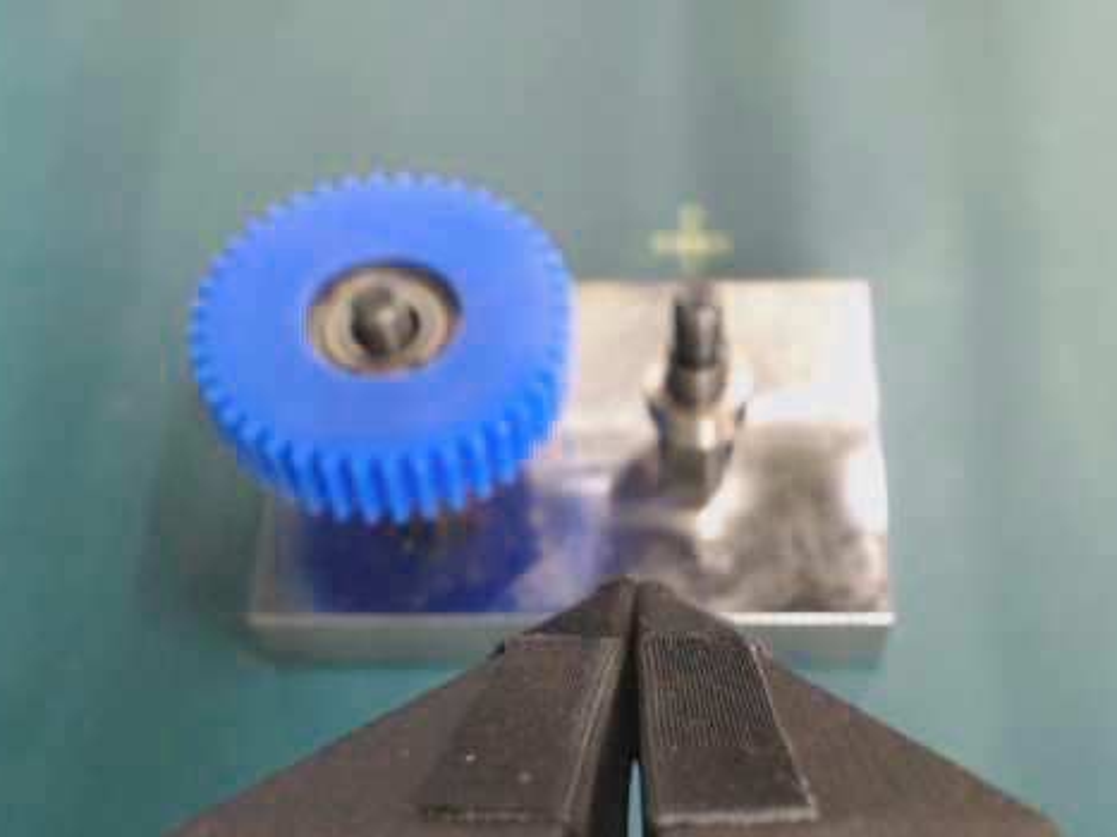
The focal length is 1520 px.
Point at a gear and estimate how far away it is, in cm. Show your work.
Pixel: (379, 328)
Endpoints: (192, 349), (568, 349)
Size in the image = 568 - 192 = 376 px
Physical size ≈ 8.1 cm
Distance from the camera = focal length * physical size / size in the image = 1520 * 8.1 / 376 = 32.7 cm
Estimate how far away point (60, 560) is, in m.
0.39
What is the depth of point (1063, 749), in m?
0.36
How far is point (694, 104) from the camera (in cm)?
46.1
